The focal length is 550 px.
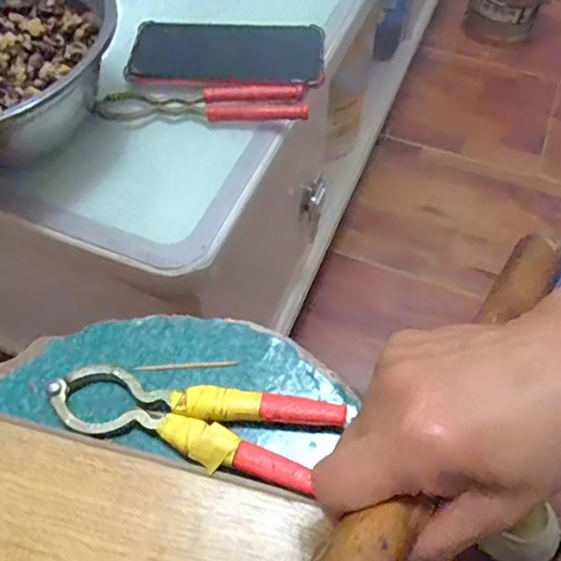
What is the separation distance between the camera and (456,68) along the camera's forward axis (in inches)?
46.09

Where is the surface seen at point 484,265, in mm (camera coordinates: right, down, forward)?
(333, -25, 894)

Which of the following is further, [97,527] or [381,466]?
[97,527]

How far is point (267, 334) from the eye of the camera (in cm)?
32.9

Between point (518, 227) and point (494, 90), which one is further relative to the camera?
point (494, 90)

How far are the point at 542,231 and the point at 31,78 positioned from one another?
85.5 cm

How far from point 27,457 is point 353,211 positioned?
0.75 meters

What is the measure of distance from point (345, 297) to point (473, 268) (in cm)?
21.5

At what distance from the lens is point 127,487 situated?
26.7 cm

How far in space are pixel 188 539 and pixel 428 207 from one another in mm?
812

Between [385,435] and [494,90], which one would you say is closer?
[385,435]

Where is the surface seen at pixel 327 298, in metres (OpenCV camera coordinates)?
(0.075, 0.028, 0.869)

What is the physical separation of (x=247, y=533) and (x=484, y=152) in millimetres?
959

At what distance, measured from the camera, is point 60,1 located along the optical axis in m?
0.42

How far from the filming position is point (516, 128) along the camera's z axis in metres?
1.09

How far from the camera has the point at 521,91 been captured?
45.47 inches

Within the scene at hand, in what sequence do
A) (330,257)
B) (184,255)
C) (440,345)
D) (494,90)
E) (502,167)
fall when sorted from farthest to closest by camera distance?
(494,90)
(502,167)
(330,257)
(184,255)
(440,345)

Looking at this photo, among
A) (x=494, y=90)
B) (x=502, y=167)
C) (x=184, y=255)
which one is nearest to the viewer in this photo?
(x=184, y=255)

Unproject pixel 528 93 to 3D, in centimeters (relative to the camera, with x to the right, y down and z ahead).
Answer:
(53.0, -39.9, 116.9)

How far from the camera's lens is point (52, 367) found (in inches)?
12.62

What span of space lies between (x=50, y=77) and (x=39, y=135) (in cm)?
6.0

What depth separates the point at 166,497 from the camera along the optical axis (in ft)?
0.87

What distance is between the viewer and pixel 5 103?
1.085 feet
